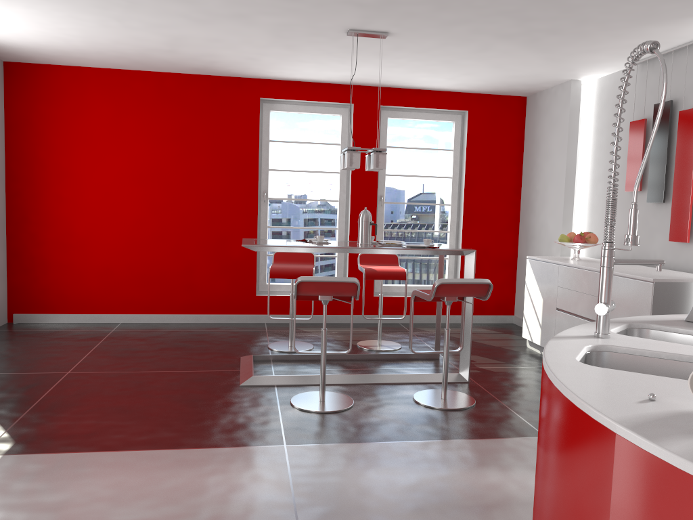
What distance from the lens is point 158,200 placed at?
625 cm

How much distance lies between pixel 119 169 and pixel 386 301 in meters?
3.16

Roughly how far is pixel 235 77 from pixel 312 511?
4873 millimetres

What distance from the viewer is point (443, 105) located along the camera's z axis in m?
6.65

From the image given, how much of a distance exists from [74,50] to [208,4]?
2.05 m

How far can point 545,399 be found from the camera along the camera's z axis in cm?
158

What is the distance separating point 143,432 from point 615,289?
3314 mm

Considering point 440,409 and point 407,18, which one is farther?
point 407,18

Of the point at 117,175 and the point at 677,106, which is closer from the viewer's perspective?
the point at 677,106

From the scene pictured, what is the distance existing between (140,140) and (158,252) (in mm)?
1161

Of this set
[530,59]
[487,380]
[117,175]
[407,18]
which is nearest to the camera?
[407,18]

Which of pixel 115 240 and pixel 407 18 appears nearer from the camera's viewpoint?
pixel 407 18

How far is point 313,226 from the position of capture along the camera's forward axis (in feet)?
21.9

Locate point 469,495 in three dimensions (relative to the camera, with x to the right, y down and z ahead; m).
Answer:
(0.55, 1.07, 2.71)

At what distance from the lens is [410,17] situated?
4.14 m

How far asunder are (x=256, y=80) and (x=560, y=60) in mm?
3011

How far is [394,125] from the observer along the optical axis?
6.71 metres

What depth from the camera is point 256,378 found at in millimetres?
4299

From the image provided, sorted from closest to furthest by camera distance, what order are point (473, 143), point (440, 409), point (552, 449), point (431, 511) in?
point (552, 449) → point (431, 511) → point (440, 409) → point (473, 143)

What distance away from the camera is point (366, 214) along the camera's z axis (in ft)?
15.1

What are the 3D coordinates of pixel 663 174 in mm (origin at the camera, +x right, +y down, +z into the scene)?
(2518, -680, 4767)

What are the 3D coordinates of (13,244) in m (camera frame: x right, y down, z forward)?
(-3.36, -0.15, 6.06)

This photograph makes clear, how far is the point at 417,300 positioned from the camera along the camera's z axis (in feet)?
13.6
